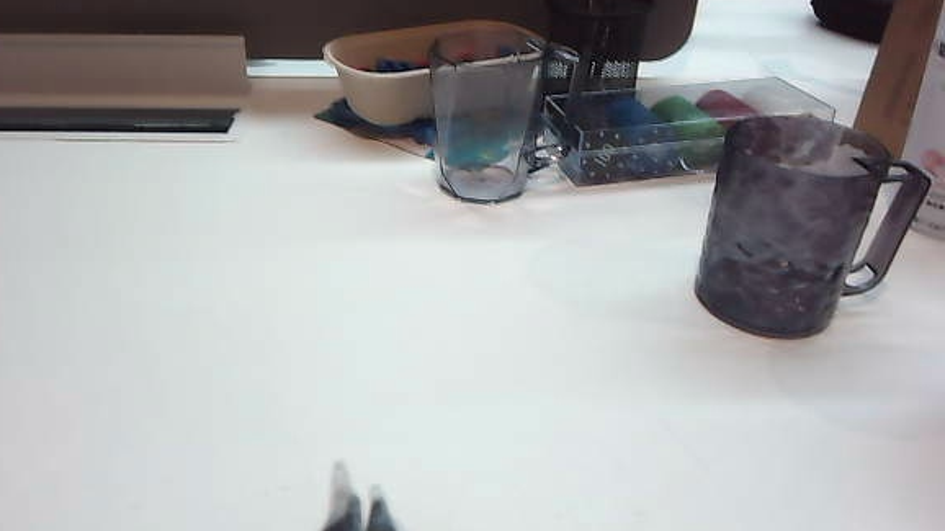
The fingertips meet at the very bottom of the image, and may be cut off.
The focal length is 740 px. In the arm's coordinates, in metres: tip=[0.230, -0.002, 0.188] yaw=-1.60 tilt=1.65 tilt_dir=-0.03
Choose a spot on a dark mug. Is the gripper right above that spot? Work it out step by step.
Dark mug: pixel (801, 180)
Where the gripper would land: below the image
Error right in the image ~ 0.180 m
Error up in the image ~ 0.257 m
Image right, in the arm's axes = (cos(yaw), sin(yaw)) = (cos(-1.60), sin(-1.60)) = (-0.029, -1.000)
Image up, in the arm's axes = (-sin(yaw), cos(yaw)) = (1.000, -0.029)
Move = error right * image right + error up * image up = 0.180 * (-0.029, -1.000) + 0.257 * (1.000, -0.029) = (0.252, -0.187) m
New position = tip + move = (0.230, -0.002) + (0.252, -0.187) = (0.482, -0.189) m
Length of the move = sqrt(0.252**2 + (-0.187)**2) = 0.314 m
Lined up (within 0.02 m)? 0.314 >= 0.02, so no
